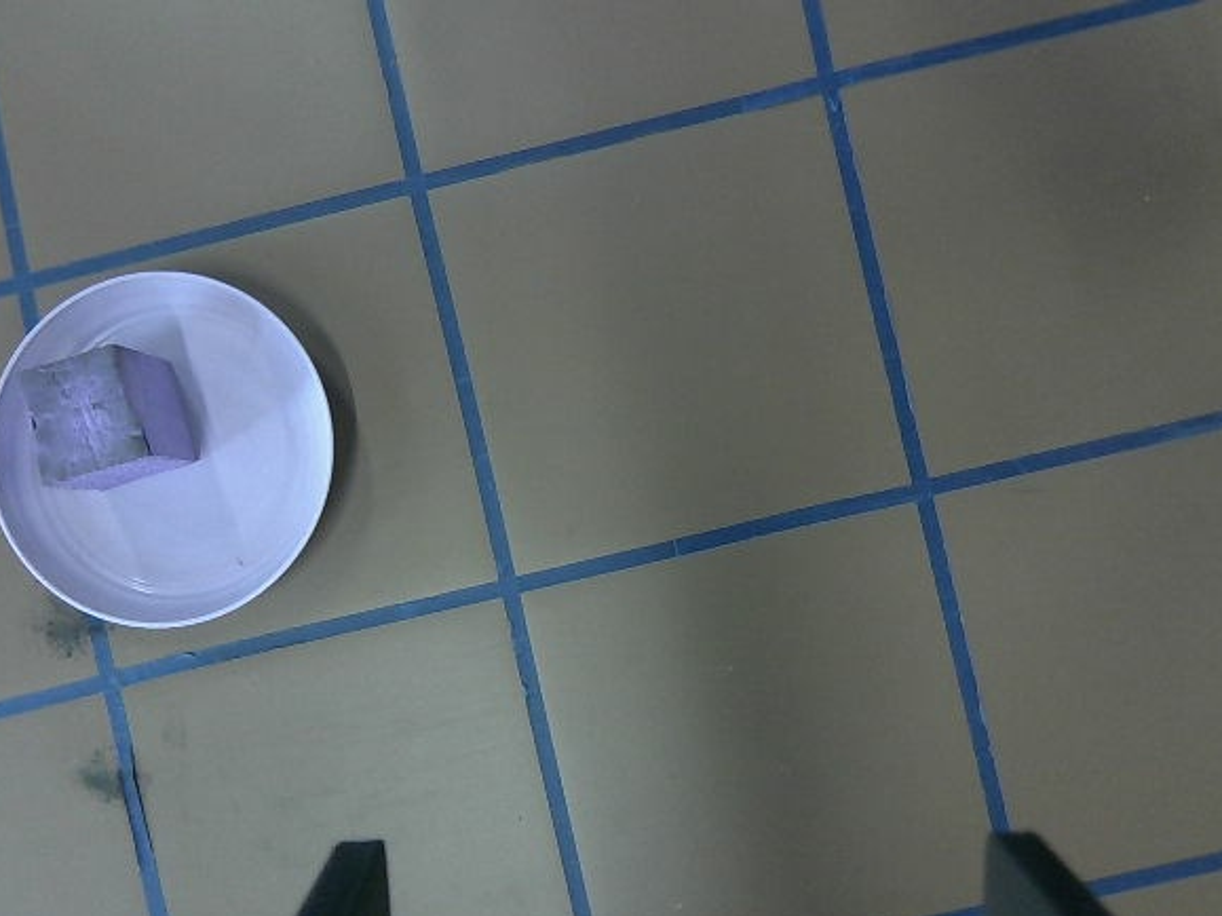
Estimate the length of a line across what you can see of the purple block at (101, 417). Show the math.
Physical size ≈ 7.7 cm
Endpoints: (36, 436), (181, 396)
Size in pixels = √((181 − 36)² + (436 − 396)²) = 150 px
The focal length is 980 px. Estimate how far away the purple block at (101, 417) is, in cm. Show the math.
Distance = focal length × physical size / size in pixels = 980 × 7.7 / 150 = 50.3 cm
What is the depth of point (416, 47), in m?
0.568
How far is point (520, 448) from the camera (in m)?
0.561
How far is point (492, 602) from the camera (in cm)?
55.9
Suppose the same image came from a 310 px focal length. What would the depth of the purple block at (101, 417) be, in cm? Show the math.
Distance = focal length × physical size / size in pixels = 310 × 7.7 / 150 = 15.9 cm
